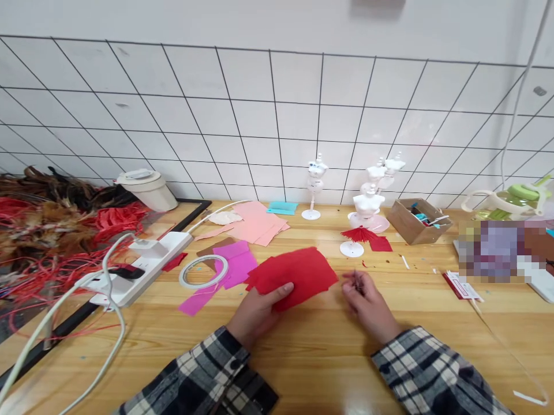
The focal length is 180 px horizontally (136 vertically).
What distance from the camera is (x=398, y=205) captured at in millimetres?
467

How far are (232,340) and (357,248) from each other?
0.338 m

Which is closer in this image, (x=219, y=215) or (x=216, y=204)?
(x=219, y=215)

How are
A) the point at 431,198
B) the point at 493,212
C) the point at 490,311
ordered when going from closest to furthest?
the point at 490,311
the point at 493,212
the point at 431,198

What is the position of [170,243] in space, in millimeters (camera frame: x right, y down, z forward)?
(-242, 113, 492)

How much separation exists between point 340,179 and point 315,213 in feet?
0.564

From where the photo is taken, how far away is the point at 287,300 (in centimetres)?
29.0

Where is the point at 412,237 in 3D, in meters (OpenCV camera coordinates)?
(0.368, 0.110, 0.423)

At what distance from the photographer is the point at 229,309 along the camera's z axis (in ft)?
1.199

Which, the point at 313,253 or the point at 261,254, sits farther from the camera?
the point at 261,254

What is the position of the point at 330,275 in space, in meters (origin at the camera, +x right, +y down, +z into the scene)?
(0.089, 0.153, 0.289)

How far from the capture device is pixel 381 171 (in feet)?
1.309

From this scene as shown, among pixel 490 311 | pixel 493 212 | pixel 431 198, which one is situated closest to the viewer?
pixel 490 311

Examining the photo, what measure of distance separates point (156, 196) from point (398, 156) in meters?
0.694

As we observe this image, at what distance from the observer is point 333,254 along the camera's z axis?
0.443m

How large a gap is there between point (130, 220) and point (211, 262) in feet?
0.915

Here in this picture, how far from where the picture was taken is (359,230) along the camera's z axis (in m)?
0.356

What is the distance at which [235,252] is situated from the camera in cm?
47.9

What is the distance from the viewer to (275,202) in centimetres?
66.6

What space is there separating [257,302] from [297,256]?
4.20 inches

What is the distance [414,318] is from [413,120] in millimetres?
570

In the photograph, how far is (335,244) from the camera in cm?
46.8

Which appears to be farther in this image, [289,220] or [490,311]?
[289,220]
